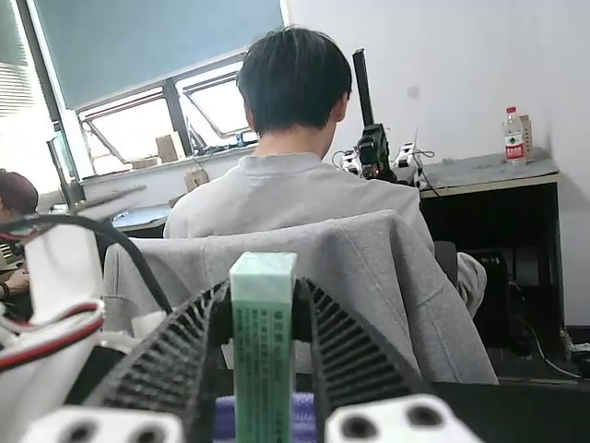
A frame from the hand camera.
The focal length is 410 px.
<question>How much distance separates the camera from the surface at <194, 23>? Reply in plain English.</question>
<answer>The distance from the camera to the surface at <194, 23> is 233.8 cm.</answer>
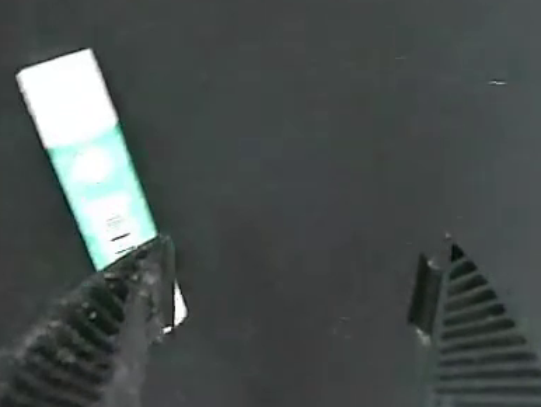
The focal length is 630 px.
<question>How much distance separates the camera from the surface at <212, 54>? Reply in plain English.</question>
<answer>The distance from the camera to the surface at <212, 54> is 19.3 cm.</answer>
